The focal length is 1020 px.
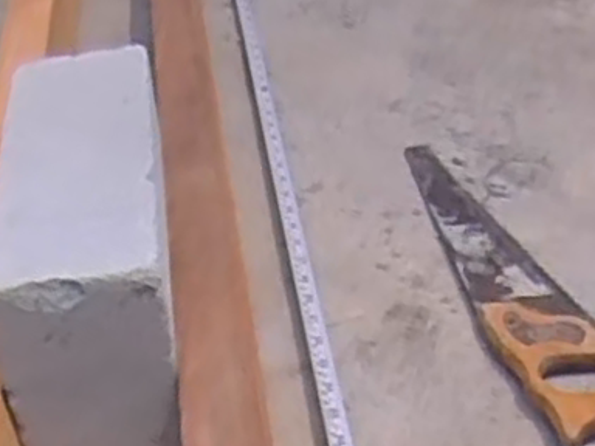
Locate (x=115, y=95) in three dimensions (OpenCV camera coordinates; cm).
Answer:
(-12.7, -9.0, 72.4)

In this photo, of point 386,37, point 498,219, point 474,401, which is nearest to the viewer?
point 474,401

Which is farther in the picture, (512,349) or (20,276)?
(512,349)

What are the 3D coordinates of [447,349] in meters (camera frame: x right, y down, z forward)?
(0.116, 0.098, 0.791)

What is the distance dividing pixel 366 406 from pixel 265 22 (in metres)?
0.645

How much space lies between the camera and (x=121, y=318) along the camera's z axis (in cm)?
58.2

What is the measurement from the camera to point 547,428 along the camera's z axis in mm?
708

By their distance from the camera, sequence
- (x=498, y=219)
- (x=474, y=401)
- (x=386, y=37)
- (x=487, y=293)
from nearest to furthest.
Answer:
(x=474, y=401) < (x=487, y=293) < (x=498, y=219) < (x=386, y=37)

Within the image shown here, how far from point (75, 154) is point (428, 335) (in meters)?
0.314

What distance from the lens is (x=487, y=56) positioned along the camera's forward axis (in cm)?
118.7

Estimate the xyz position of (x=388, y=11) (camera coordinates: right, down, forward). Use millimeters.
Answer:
(118, -275, 1322)

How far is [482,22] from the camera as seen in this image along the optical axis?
1264 millimetres

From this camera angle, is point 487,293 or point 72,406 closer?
point 72,406

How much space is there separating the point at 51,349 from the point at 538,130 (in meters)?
0.619

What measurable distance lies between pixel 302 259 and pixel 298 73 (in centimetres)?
34.2

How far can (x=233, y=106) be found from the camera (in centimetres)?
111.0

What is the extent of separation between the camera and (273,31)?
1237mm

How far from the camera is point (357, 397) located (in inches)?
29.87

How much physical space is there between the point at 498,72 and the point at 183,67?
39.6 centimetres

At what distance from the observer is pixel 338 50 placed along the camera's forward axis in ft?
3.974

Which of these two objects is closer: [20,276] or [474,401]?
[20,276]

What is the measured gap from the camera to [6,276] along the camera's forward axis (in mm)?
565

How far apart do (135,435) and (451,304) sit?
0.307 metres
